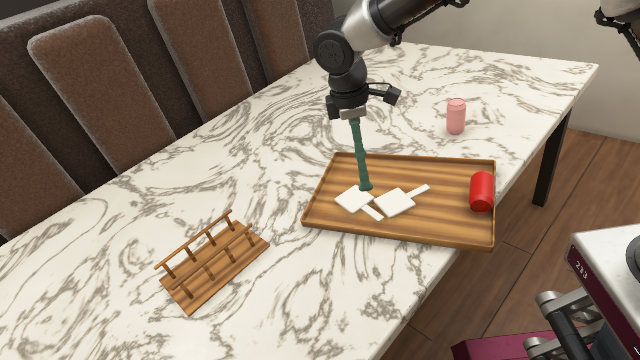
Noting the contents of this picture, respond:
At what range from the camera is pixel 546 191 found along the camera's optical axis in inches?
70.34

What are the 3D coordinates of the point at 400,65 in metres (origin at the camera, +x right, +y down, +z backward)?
(0.396, -0.563, -1.768)

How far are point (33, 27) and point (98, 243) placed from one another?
0.808m

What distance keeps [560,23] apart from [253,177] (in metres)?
1.914

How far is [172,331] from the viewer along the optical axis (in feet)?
2.936

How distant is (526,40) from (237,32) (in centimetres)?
169.4

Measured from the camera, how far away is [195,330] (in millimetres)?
884

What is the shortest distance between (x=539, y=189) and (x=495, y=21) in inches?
43.51

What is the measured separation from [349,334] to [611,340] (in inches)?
21.93

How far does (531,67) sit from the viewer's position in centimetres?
149.8

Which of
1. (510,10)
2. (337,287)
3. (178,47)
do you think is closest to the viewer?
(337,287)

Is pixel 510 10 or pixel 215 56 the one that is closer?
pixel 215 56

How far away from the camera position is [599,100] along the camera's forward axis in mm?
2074

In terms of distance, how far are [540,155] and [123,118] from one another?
2231mm

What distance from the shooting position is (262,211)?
1164mm

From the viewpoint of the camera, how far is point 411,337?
1497 millimetres

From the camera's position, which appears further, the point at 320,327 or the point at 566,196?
the point at 566,196

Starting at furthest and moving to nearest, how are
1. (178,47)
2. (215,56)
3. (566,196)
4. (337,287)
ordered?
(566,196) → (215,56) → (178,47) → (337,287)

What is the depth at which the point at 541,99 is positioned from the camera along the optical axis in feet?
4.309

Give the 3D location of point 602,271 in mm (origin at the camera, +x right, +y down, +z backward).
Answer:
(475, 154, -604)

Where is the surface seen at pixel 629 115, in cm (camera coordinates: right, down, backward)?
(173.4, -36.1, -201.4)

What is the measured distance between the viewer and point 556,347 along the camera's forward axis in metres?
0.914
